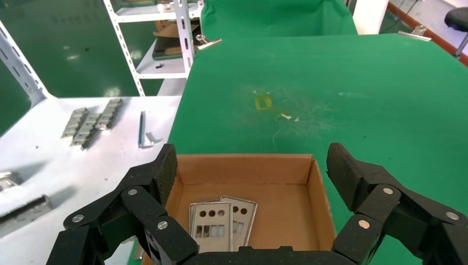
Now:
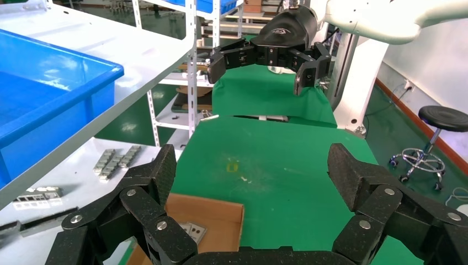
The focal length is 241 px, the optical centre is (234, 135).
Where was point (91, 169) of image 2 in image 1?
[59, 139]
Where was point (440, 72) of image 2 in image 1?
out of view
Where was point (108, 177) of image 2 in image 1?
[84, 146]
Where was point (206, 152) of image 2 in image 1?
[218, 87]
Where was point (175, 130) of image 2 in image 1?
[163, 80]
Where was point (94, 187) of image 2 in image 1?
[66, 164]
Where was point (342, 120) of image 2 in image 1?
hidden
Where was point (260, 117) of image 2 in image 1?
hidden
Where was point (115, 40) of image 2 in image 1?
out of view
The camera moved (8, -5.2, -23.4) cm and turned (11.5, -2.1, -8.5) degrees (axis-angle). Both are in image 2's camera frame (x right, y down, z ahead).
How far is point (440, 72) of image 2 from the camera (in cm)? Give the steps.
Same point in image 1: out of view, so can't triangulate
Estimated depth ≈ 239.7 cm
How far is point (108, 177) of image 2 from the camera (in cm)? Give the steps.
Same point in image 1: (84, 146)
Lens distortion: small
Without the rotation = (84, 146) rotated by (-11.5, 2.1, 8.5) degrees = (90, 173)
Shift in x = 90 - 108 = -18 px
Pixels from centre = 90 - 234 = -144 px
Depth = (focal length × move right - pixels from centre × move ahead) / shift = (241 × 8 - (-144) × (-23.4)) / (-18) = (1928 - 3369.6) / (-18) = -1441.6 / (-18) = 80.1 cm
